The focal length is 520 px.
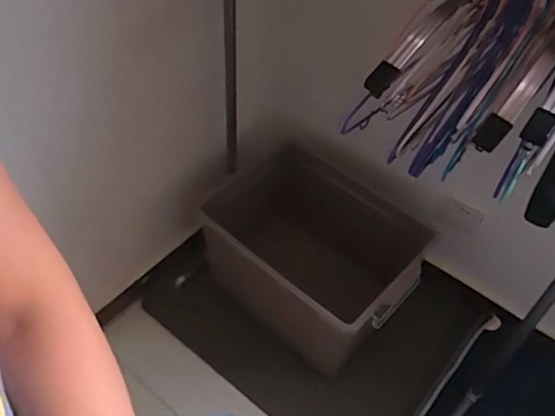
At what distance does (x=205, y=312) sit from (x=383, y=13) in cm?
86.6

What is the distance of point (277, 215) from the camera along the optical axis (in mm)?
1371

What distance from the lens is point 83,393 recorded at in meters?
0.324

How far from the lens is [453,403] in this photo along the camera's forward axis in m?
1.227

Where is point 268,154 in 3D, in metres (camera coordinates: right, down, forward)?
(-0.022, -0.136, 1.323)

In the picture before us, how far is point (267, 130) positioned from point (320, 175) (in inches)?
7.71

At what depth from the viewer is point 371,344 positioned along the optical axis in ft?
4.176

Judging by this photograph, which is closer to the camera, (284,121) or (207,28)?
(207,28)

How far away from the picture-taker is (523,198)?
1.103 metres

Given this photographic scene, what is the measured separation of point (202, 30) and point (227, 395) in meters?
0.835

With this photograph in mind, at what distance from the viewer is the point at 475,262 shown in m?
1.316

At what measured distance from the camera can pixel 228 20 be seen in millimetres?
1006

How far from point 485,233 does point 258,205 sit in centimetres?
56.2

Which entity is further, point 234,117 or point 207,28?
point 234,117

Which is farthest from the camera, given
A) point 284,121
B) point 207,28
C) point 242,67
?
point 284,121

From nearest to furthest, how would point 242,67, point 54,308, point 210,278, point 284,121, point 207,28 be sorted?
point 54,308 < point 207,28 < point 242,67 < point 284,121 < point 210,278

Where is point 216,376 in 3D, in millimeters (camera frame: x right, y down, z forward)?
(-152, 419, 1297)

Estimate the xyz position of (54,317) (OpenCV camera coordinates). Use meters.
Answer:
(-0.138, 0.068, 0.323)

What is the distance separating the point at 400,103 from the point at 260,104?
0.525 meters

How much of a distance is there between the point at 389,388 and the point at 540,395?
1.202ft

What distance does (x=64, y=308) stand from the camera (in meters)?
0.328

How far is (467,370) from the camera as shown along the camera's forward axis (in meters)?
1.271
